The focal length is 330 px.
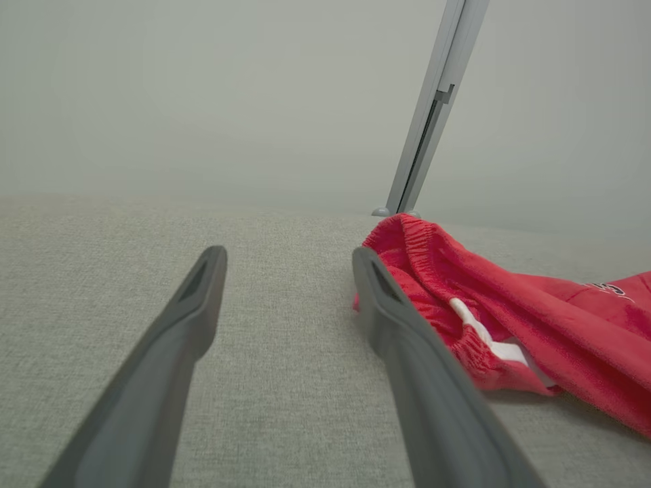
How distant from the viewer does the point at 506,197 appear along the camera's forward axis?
2.524 feet

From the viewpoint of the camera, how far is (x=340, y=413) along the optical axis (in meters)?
0.19

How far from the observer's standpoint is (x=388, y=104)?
63.2cm

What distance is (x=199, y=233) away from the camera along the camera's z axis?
324 mm

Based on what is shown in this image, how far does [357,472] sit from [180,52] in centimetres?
64.8

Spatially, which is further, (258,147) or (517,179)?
(517,179)

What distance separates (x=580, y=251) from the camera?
417 mm

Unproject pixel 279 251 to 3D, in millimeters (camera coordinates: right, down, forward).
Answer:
(-43, 6, 315)

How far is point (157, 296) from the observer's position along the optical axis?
0.24m

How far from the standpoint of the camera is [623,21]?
1.918 feet

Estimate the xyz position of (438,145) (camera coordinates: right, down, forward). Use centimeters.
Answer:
(23.2, -20.5, 69.0)

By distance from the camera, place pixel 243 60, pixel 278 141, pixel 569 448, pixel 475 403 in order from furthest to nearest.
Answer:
pixel 278 141 → pixel 243 60 → pixel 569 448 → pixel 475 403

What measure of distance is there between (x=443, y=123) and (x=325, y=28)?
0.960ft

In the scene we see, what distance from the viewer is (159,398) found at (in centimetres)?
6.0

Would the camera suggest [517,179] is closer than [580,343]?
No

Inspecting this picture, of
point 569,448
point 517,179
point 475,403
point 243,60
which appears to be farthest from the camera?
point 517,179

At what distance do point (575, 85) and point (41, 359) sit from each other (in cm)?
87.9

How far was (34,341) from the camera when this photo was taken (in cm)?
19.0

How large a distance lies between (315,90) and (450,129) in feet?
0.93

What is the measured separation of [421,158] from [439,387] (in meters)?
0.70

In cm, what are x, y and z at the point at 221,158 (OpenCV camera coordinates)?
(-21.1, -17.6, 65.7)

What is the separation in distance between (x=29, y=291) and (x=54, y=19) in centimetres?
55.3

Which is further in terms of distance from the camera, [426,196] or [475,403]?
[426,196]
